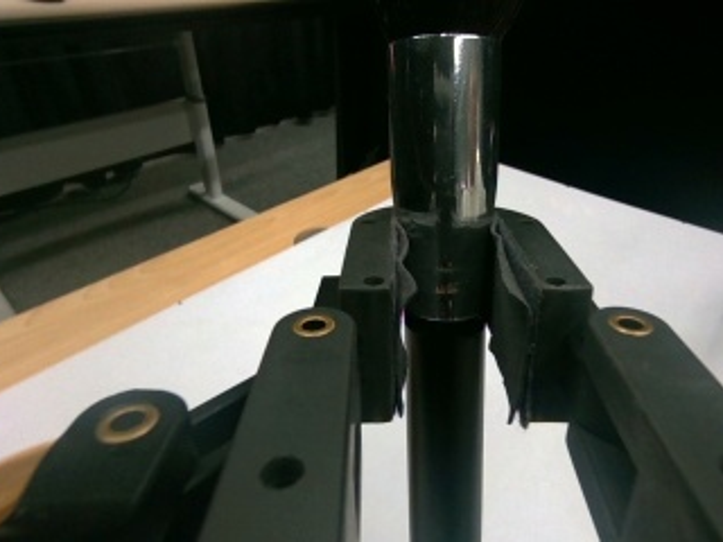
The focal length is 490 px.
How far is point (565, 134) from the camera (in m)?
1.014
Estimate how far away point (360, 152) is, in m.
1.512
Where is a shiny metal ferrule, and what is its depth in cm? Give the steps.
Location: (443, 64)
Edges: (443, 35), (443, 222)
Apparent size = 222 − 35 = 187 px
True size ≈ 3.3 cm
Depth = focal length × true size / apparent size = 490 × 3.3 / 187 = 8.6 cm
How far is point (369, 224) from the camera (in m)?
0.092
